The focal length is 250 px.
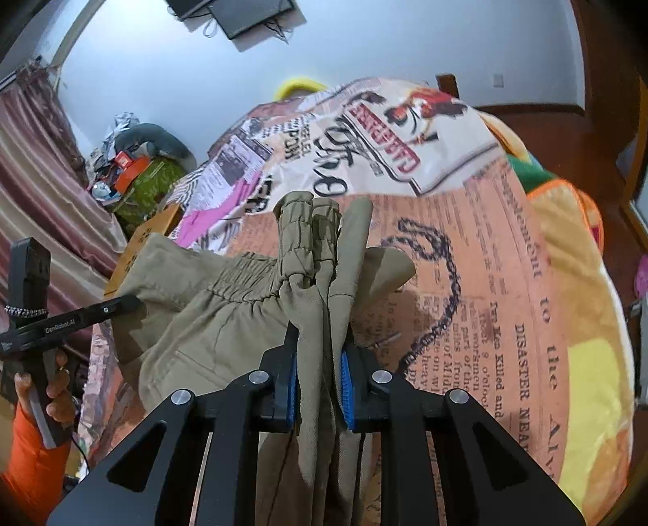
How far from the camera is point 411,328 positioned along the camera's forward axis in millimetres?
186

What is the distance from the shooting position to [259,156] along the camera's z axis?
58.1 cm

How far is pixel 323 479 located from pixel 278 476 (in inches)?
0.80

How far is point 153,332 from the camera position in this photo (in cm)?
21.2

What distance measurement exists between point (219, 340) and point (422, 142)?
374 mm

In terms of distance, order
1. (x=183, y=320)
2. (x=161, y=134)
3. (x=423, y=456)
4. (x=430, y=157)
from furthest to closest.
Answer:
(x=161, y=134)
(x=430, y=157)
(x=183, y=320)
(x=423, y=456)

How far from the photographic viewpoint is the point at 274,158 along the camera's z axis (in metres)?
0.554

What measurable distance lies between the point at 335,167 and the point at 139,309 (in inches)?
12.75

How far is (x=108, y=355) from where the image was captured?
1.100ft

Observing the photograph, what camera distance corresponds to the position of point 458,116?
30.3 cm

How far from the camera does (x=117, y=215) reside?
52.32 inches

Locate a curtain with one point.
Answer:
(33,181)

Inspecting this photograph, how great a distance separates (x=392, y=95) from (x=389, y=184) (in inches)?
9.82

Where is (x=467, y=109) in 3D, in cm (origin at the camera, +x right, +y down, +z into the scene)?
(23.7, -25.2, 30.5)

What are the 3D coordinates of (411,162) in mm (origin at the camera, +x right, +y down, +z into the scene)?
(128, -147, 334)

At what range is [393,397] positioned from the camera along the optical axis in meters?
0.066

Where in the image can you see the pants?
(315, 259)

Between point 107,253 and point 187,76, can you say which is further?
point 107,253

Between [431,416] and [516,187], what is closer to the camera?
[431,416]
